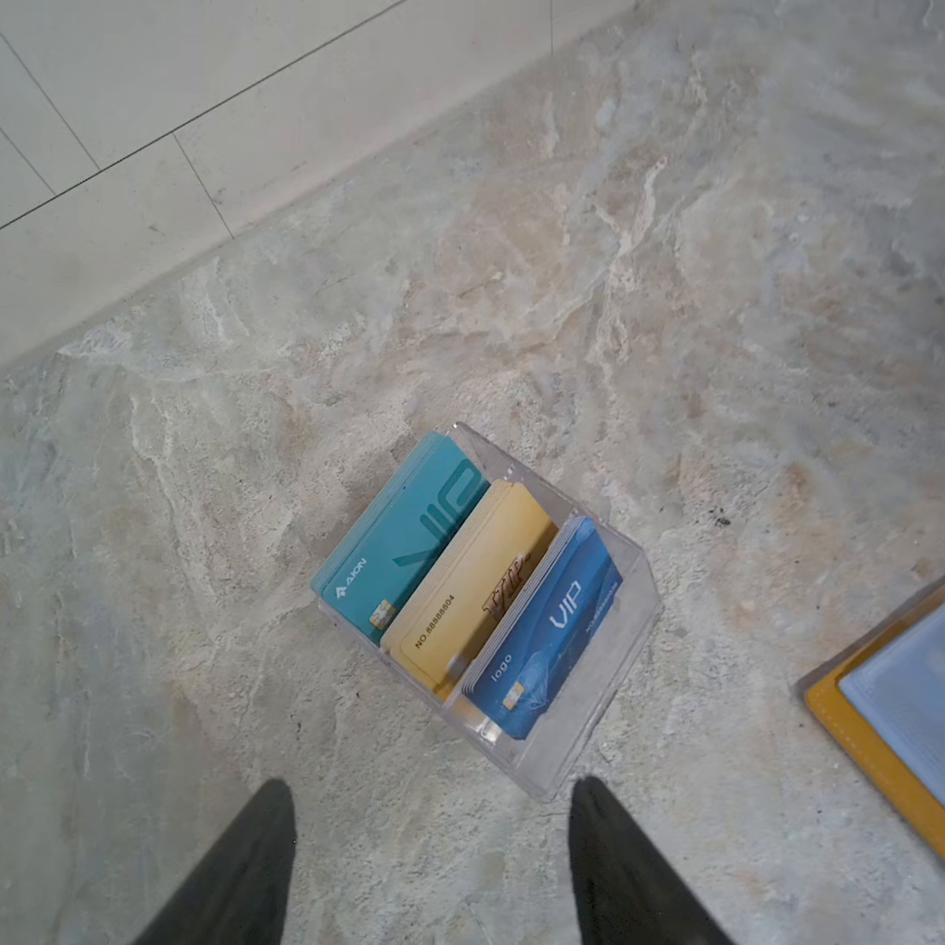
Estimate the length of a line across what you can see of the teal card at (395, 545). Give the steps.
Physical size ≈ 8.7 cm
Edge pixels: (342, 616), (465, 453)
Size in the image = √((465 − 342)² + (616 − 453)²) = 204 px
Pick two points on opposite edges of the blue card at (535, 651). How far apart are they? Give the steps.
Physical size ≈ 9.0 cm
Edge pixels: (490, 725), (603, 542)
Size in the image = √((603 − 490)² + (725 − 542)²) = 215 px
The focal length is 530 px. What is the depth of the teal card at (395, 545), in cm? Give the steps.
Depth = focal length × physical size / size in the image = 530 × 8.7 / 204 = 22.6 cm
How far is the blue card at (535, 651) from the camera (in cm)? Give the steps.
Depth = focal length × physical size / size in the image = 530 × 9.0 / 215 = 22.2 cm
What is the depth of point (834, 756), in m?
0.22
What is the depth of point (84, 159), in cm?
39.5
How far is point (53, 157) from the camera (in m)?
0.39
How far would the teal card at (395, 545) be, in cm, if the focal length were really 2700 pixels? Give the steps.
Depth = focal length × physical size / size in the image = 2700 × 8.7 / 204 = 115.1 cm
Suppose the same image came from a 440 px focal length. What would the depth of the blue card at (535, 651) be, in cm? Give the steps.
Depth = focal length × physical size / size in the image = 440 × 9.0 / 215 = 18.4 cm
